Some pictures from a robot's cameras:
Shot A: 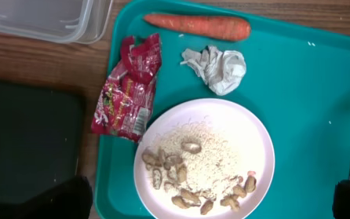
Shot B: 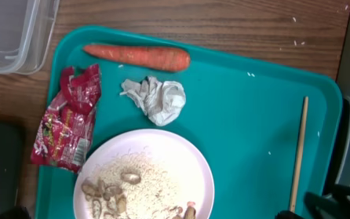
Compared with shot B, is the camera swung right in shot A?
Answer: no
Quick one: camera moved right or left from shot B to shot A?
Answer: left
